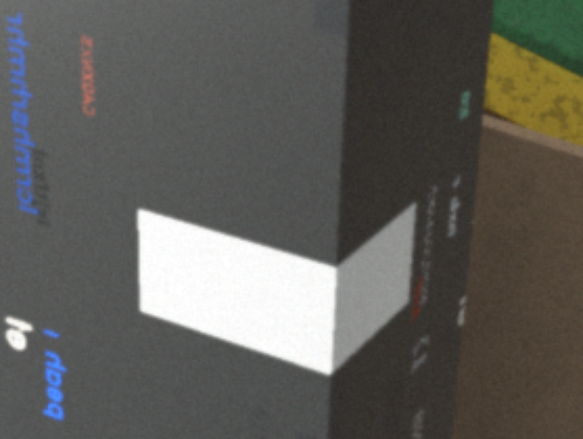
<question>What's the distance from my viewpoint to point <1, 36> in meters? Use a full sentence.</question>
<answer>Judging by eye, point <1, 36> is 0.257 meters from the camera.</answer>
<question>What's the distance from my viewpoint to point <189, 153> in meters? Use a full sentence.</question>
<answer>Judging by eye, point <189, 153> is 0.246 meters from the camera.</answer>
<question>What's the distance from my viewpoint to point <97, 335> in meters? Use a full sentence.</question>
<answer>Judging by eye, point <97, 335> is 0.273 meters from the camera.</answer>
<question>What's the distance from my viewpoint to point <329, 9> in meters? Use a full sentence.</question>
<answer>Judging by eye, point <329, 9> is 0.222 meters from the camera.</answer>
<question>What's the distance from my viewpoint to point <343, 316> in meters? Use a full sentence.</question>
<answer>Judging by eye, point <343, 316> is 0.247 meters from the camera.</answer>
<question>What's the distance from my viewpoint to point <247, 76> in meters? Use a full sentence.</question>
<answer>Judging by eye, point <247, 76> is 0.234 meters from the camera.</answer>
